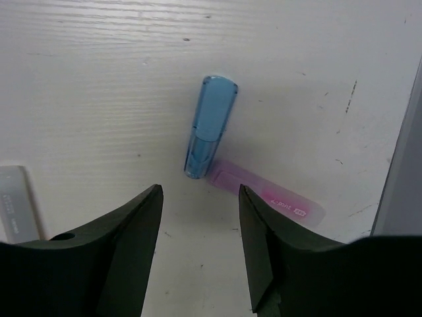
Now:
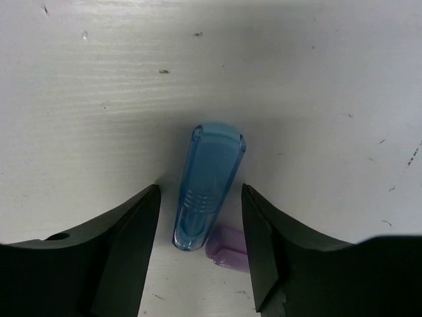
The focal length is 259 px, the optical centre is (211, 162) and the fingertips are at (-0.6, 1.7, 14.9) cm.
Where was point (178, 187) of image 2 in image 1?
[190, 127]
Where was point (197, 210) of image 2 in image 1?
[204, 139]
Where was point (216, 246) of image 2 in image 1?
[217, 172]
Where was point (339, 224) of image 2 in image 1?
[304, 161]
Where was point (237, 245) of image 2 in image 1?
[232, 171]
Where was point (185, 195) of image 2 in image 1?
[196, 128]
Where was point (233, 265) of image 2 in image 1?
[230, 187]
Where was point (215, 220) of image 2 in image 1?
[217, 148]
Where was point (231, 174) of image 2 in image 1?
[229, 109]
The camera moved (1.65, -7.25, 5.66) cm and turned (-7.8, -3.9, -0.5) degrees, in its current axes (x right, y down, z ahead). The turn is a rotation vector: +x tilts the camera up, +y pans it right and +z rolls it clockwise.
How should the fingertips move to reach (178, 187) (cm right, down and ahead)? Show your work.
Same point in image 1: (190, 127)
Lens distortion: small
With the camera's turn undone = (190, 127) rotated by (7.8, 3.9, 0.5) degrees = (208, 90)
Disparity in y = 90 - 187 = -97 px
Pixels from centre = 90 - 162 = -72 px
Depth = (focal length * move down - pixels from centre * move ahead) / disparity = (259 * (-7.25) - (-72) * 5.66) / (-97) = (-1877.75 - (-407.52)) / (-97) = -1470.23 / (-97) = 15.2 cm
Right of the camera = (x - centre x) * depth / focal length = (178 - 211) * 15.2 / 259 = -1.9 cm
Down from the camera = (y - centre y) * depth / focal length = (187 - 162) * 15.2 / 259 = 1.5 cm
From the fingertips = (right, down, depth) - fingertips = (-1.9, 1.5, 15.2) - (-0.6, 1.7, 14.9) = (-1.3, -0.2, 0.3) cm
If I closed now, would that point be between the fingertips? yes
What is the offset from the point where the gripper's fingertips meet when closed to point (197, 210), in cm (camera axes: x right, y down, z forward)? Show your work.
Same point in image 1: (204, 139)
Lens distortion: small
With the camera's turn undone = (204, 139) rotated by (7.8, 3.9, 0.5) degrees = (222, 103)
Disparity in y = 103 - 210 = -107 px
Pixels from centre = 103 - 162 = -59 px
Depth = (focal length * move down - pixels from centre * move ahead) / disparity = (259 * (-7.25) - (-59) * 5.66) / (-107) = (-1877.75 - (-333.94)) / (-107) = -1543.81 / (-107) = 14.4 cm
Right of the camera = (x - centre x) * depth / focal length = (197 - 211) * 14.4 / 259 = -0.8 cm
Down from the camera = (y - centre y) * depth / focal length = (210 - 162) * 14.4 / 259 = 2.7 cm
From the fingertips = (right, down, depth) - fingertips = (-0.8, 2.7, 14.4) - (-0.6, 1.7, 14.9) = (-0.2, 1.0, -0.5) cm
If I closed now, would that point be between the fingertips? yes
